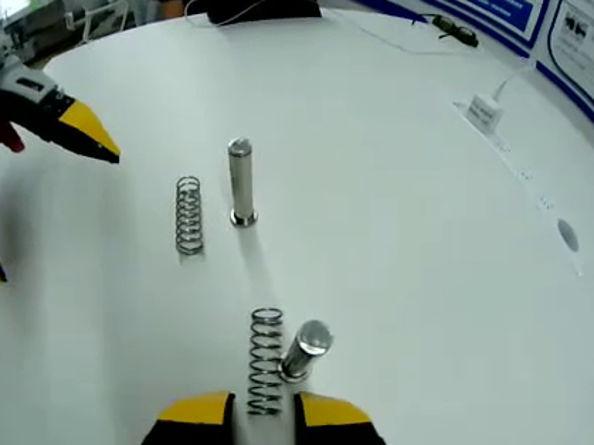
Does the point at column 348, row 227 lie beyond 30 cm of the camera?
Answer:
No.
Tell me which of the point at column 36, row 289 and the point at column 511, row 217 is more distant from the lens. Reply in plain English.
Answer:
Of the point at column 36, row 289 and the point at column 511, row 217, the more distant from the viewpoint is the point at column 511, row 217.
What's the depth to the point at column 413, row 89? Reply in plain English.
Answer:
The z-distance from the camera to the point at column 413, row 89 is 33.3 cm.
Can you estimate how far the point at column 413, row 89 is from the point at column 243, row 173? Reply in plain English.
Answer:
The direct distance between the point at column 243, row 173 and the point at column 413, row 89 works out to 29.5 cm.
